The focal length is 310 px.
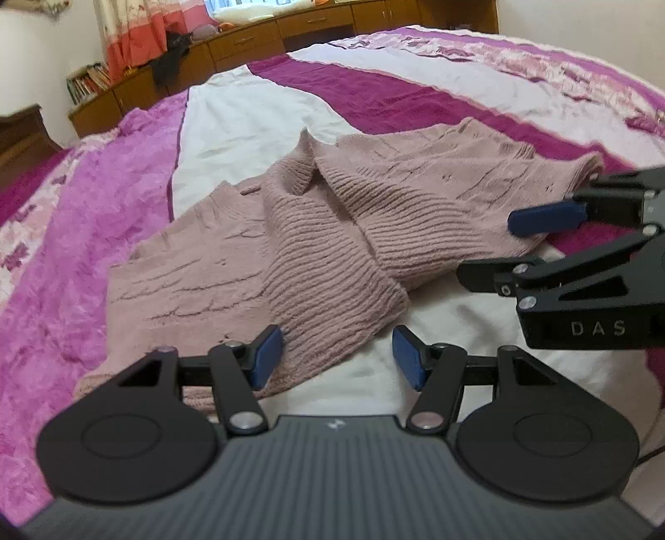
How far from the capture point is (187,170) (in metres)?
0.419

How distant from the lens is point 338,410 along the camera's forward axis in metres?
0.137

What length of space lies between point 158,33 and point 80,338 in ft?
7.755

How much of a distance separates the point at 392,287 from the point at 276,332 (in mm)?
70

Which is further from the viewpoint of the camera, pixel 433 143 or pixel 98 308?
pixel 433 143

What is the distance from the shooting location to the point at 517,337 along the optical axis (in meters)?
0.146

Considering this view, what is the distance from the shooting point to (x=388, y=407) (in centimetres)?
13.4

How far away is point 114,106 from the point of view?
1.612 meters

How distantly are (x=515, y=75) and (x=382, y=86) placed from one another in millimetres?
293

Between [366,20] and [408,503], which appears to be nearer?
[408,503]

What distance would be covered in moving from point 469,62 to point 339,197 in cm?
62.5

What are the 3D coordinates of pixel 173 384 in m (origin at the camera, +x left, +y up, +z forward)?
(0.044, -0.034, 0.069)

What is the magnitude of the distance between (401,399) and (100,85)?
2.758 m

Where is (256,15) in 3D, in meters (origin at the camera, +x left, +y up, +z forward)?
(0.632, 1.860, 1.786)

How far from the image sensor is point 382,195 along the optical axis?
20.7cm

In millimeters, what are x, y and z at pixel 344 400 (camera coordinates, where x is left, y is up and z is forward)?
(-3, -71, 140)

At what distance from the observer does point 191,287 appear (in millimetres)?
201

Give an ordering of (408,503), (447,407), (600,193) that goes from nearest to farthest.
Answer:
(408,503) < (447,407) < (600,193)

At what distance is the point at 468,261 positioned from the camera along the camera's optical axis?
0.153m

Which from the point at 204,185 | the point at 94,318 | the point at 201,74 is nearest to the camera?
the point at 94,318

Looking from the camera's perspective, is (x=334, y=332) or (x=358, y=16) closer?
(x=334, y=332)

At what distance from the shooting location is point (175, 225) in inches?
12.45

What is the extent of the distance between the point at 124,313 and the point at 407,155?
31.6cm
